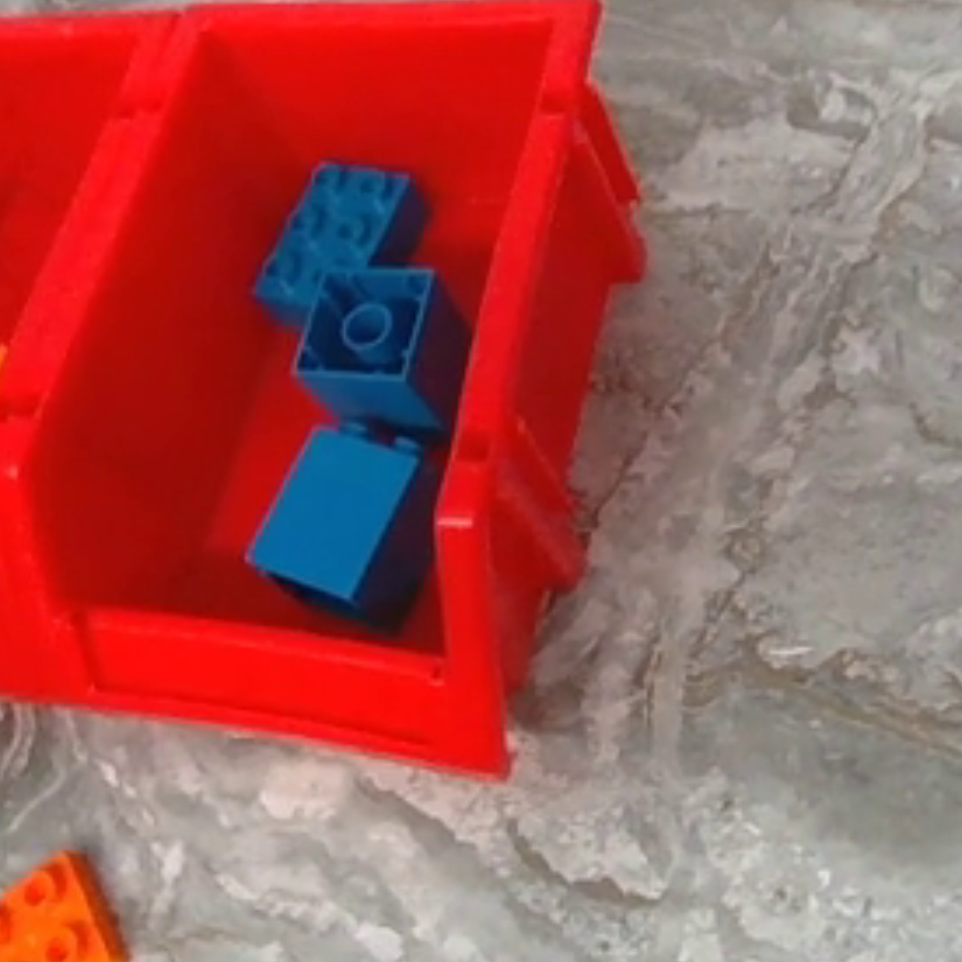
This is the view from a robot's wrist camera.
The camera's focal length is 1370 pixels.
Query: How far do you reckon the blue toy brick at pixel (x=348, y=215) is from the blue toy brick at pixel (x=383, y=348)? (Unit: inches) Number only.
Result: 2.6
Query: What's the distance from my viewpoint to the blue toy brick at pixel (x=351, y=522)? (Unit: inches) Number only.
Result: 13.0
